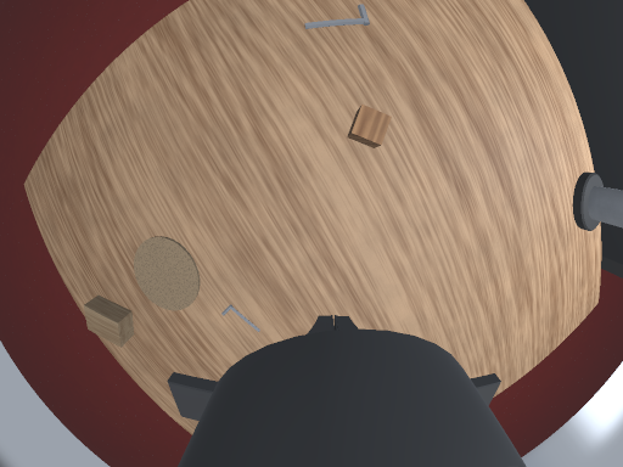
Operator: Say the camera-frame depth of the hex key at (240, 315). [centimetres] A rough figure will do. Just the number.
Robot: 27
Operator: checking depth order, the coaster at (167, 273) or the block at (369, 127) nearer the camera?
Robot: block
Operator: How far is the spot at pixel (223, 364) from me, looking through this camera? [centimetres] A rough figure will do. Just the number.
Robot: 29
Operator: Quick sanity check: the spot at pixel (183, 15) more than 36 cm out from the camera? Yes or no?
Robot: No.
